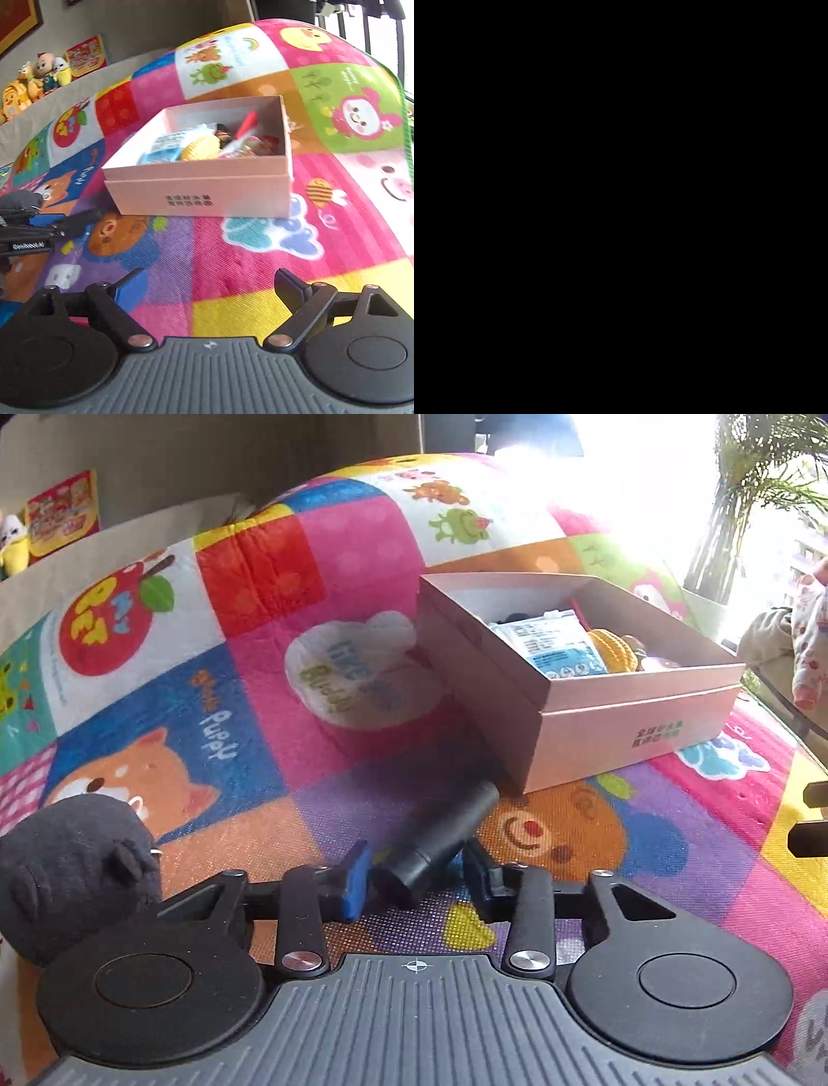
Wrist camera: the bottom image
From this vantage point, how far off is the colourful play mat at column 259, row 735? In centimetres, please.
About 25.1 cm
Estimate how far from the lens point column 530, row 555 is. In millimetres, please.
About 386 mm
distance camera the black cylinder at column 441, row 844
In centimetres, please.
About 14.7 cm
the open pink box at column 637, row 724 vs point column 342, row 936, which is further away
The open pink box at column 637, row 724
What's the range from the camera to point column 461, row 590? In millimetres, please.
About 321 mm
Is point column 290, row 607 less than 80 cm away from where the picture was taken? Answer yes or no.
Yes
